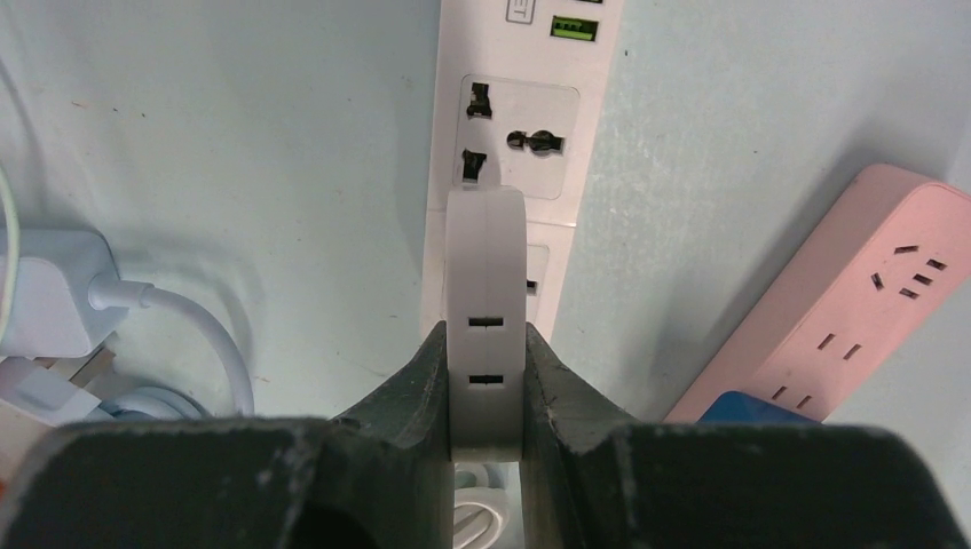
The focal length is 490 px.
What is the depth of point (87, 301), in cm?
18.1
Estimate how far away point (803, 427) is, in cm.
3.5
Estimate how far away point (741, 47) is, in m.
0.163
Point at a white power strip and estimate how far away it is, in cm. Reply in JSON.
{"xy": [518, 109], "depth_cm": 17.0}
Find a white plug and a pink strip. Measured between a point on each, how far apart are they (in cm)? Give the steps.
White plug: at (486, 275), depth ≈ 9.8 cm
Pink strip: at (846, 326), depth ≈ 18.6 cm
Offset in the image plane ≈ 13.8 cm
Depth offset = 18.6 − 9.8 = 8.8 cm
Straight-line distance = √(offset in the image plane² + depth offset²) = √(13.8² + 8.8²) = 16.4 cm
